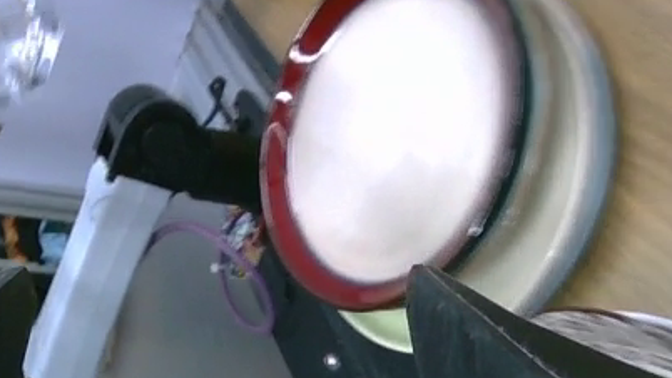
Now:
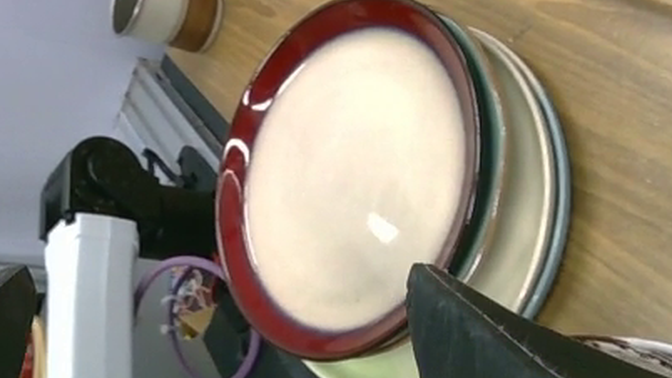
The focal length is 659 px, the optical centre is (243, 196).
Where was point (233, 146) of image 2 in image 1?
[278, 99]
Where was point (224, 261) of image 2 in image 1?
[267, 208]
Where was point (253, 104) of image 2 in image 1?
[301, 55]
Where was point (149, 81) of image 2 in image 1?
[211, 22]
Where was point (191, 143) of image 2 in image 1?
[247, 86]
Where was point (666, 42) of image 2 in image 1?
out of view
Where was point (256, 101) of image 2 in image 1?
[304, 52]
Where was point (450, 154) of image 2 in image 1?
[490, 114]
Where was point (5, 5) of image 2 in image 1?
out of view
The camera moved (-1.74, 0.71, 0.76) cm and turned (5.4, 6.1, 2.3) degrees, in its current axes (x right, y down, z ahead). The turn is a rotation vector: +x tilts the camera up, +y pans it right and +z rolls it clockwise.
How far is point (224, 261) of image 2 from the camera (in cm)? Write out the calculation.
In image 1: (267, 208)
Lens distortion: small
Without the rotation = (267, 208) rotated by (-5.4, -6.1, -2.3) degrees = (198, 271)
Parallax in x = 198 - 224 = -26 px
Pixels from centre = 198 - 243 = -45 px
Depth = (focal length · move right - pixels from centre · move ahead) / parallax = (659 · (-1.74) - (-45) · 0.76) / (-26) = (-1146.66 - (-34.2)) / (-26) = -1112.46 / (-26) = 42.8 cm
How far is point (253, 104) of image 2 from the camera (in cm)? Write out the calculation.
In image 1: (301, 55)
Lens distortion: small
Without the rotation = (301, 55) rotated by (-5.4, -6.1, -2.3) degrees = (226, 118)
Parallax in x = 226 - 253 = -27 px
Pixels from centre = 226 - 243 = -17 px
Depth = (focal length · move right - pixels from centre · move ahead) / parallax = (659 · (-1.74) - (-17) · 0.76) / (-27) = (-1146.66 - (-12.92)) / (-27) = -1133.74 / (-27) = 42.0 cm
